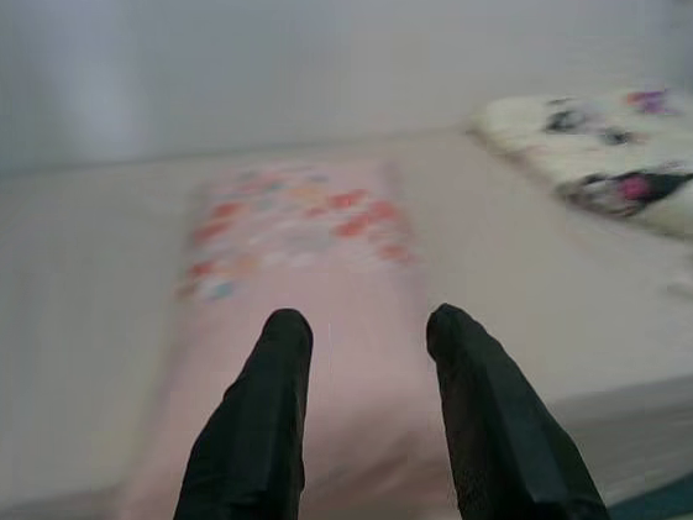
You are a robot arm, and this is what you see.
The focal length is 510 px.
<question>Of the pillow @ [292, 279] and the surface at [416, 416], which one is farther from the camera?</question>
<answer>pillow @ [292, 279]</answer>
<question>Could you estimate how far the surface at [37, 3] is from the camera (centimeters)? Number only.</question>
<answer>93.7</answer>
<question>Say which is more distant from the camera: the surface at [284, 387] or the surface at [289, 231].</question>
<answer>surface at [289, 231]</answer>
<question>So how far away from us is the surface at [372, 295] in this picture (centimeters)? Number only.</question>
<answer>58.7</answer>
